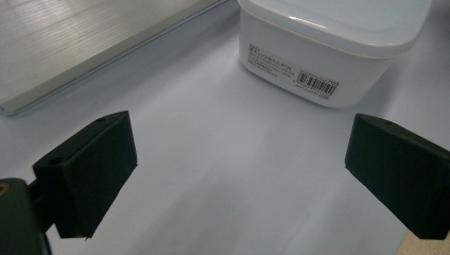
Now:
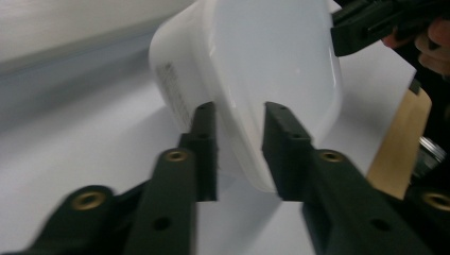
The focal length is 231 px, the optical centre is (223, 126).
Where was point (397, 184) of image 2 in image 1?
out of view
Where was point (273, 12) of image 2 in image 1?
out of view
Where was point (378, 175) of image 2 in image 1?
out of view
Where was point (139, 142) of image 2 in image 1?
[235, 77]
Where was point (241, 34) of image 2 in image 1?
out of view
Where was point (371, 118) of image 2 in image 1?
out of view
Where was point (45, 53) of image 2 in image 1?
[155, 25]
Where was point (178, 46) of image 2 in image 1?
out of view
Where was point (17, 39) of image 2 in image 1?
[138, 20]
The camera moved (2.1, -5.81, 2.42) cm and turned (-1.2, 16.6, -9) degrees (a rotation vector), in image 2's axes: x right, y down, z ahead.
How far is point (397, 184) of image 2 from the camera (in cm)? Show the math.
In image 1: out of view, so can't triangulate
Depth by eye ≈ 24.4 cm
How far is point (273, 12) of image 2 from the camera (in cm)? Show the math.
In image 1: out of view, so can't triangulate
Depth by eye ≈ 13.4 cm
